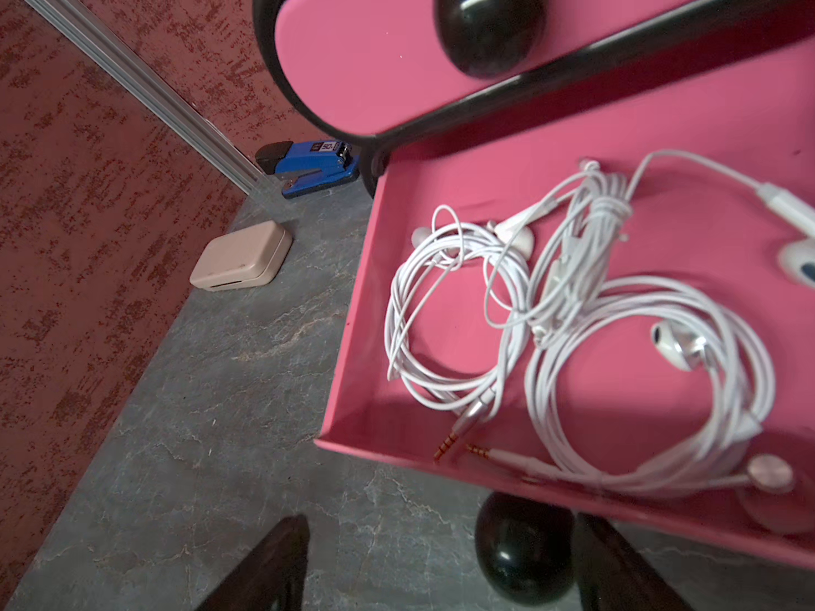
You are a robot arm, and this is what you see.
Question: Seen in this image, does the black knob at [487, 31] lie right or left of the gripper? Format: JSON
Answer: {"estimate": "right"}

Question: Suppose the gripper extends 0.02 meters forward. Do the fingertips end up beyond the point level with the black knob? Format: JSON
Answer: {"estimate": false}

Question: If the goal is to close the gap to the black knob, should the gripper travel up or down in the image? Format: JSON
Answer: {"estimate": "up"}

